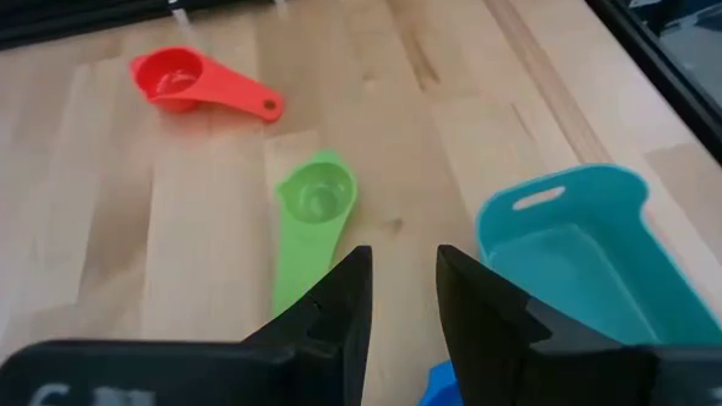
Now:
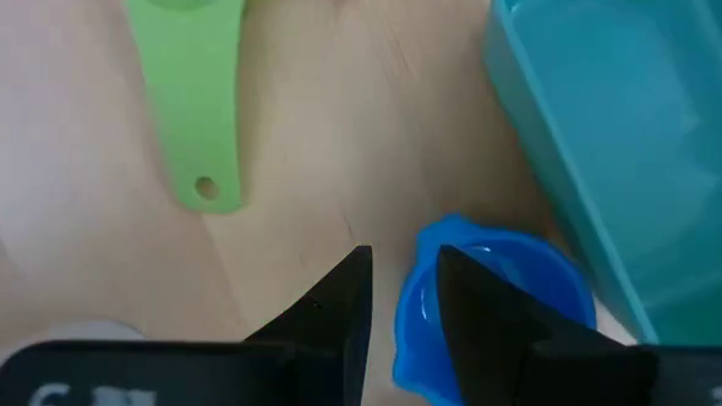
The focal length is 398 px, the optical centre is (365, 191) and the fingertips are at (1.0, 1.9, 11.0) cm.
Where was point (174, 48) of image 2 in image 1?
[301, 243]
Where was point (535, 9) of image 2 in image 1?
[505, 251]
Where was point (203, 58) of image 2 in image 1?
[316, 251]
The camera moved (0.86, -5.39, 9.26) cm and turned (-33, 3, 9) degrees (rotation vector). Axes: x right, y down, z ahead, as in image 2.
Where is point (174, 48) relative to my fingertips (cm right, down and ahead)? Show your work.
In image 1: (301, 243)
Lens distortion: small
Without the rotation = (301, 243) rotated by (33, -3, -9) degrees = (262, 14)
Parallax in x = 262 − 174 = 88 px
Pixels from centre = 262 − 365 = -103 px
Depth = (focal length × move right − pixels from centre × move ahead) / parallax = (398 × 0.86 − (-103) × 9.26) / 88 = (342.28 − (-953.78)) / 88 = 1296.06 / 88 = 14.7 cm
Right of the camera = (x − centre x) × depth / focal length = (174 − 365) × 14.7 / 398 = -7.1 cm
Down from the camera = (y − centre y) × depth / focal length = (48 − 191) × 14.7 / 398 = -5.3 cm
From the fingertips = (right, down, depth) − fingertips = (-7.1, -5.3, 14.7) − (1.0, 1.9, 11.0) = (-8.1, -7.2, 3.7) cm
Between the fingers? no
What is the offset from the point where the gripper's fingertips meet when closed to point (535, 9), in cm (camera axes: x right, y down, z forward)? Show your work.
In image 1: (505, 251)
Lens distortion: small
Without the rotation = (505, 251) rotated by (33, -3, -9) degrees = (483, -12)
Parallax in x = 483 − 535 = -52 px
Pixels from centre = 483 − 365 = 118 px
Depth = (focal length × move right − pixels from centre × move ahead) / parallax = (398 × 0.86 − 118 × 9.26) / (-52) = (342.28 − 1092.68) / (-52) = -750.4 / (-52) = 14.4 cm
Right of the camera = (x − centre x) × depth / focal length = (535 − 365) × 14.4 / 398 = 6.2 cm
Down from the camera = (y − centre y) × depth / focal length = (9 − 191) × 14.4 / 398 = -6.6 cm
From the fingertips = (right, down, depth) − fingertips = (6.2, -6.6, 14.4) − (1.0, 1.9, 11.0) = (5.2, -8.5, 3.4) cm
Between the fingers? no
